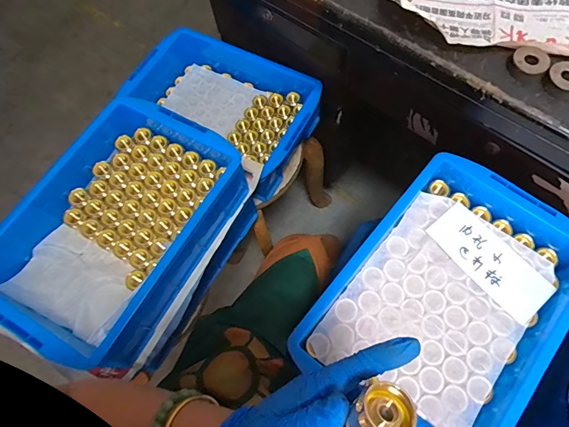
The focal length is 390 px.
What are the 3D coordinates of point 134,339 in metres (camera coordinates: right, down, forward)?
(-0.212, 0.180, 0.565)

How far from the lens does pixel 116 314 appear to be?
483 millimetres

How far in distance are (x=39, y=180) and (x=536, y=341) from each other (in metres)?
0.684

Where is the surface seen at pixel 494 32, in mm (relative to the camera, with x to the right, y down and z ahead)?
(256, -221, 464)

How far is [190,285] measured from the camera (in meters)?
0.600

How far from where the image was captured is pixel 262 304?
585 mm

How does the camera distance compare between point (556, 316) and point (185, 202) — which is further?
point (185, 202)

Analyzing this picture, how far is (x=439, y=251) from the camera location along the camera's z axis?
1.701ft

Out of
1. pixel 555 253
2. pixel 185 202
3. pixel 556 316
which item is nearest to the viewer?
pixel 556 316

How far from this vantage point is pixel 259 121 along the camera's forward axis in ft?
2.490

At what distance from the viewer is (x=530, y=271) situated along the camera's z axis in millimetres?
495

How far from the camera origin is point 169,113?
656 mm

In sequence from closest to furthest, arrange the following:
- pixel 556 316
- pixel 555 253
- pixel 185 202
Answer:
pixel 556 316, pixel 555 253, pixel 185 202

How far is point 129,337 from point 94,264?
0.390 feet

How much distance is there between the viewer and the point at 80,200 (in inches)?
23.90

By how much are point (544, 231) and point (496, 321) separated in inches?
5.31

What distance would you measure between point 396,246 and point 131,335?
1.292 feet

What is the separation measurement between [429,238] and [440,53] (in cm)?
23.6

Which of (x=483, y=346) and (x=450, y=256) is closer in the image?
(x=483, y=346)

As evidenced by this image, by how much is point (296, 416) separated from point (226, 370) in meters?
0.284

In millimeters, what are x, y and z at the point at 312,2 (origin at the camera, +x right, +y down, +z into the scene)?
(38, -281, 518)

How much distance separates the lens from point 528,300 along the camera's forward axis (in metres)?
0.481
